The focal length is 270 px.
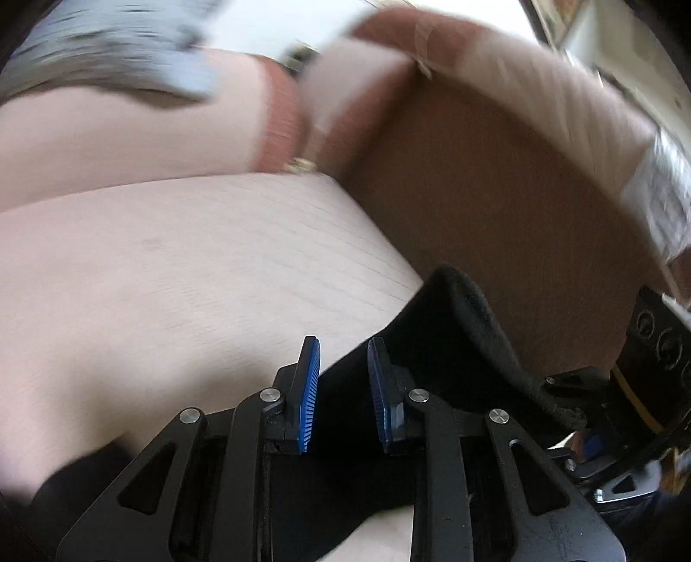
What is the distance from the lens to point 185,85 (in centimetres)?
27.8

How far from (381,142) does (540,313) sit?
474mm

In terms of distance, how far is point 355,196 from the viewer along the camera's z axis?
58.7 centimetres

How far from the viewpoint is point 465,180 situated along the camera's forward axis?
414 millimetres

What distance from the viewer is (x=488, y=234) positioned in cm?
40.5

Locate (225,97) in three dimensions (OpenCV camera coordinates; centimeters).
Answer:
(-20.5, -32.7, 35.3)

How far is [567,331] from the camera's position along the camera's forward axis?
1.062ft

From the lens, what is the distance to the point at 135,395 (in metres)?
0.171

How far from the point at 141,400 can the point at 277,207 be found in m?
0.371

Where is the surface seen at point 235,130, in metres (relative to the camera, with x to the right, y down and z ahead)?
(-0.190, -0.271, 0.391)

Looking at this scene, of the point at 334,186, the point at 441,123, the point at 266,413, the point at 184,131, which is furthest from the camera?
the point at 334,186

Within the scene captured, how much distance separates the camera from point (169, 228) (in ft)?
1.017

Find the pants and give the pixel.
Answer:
[471,329]

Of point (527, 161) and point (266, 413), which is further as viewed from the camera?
point (527, 161)

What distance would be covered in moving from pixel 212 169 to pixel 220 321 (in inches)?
12.04

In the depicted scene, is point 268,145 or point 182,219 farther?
point 268,145

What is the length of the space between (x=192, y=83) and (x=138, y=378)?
43.0cm

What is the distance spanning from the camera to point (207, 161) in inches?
15.49
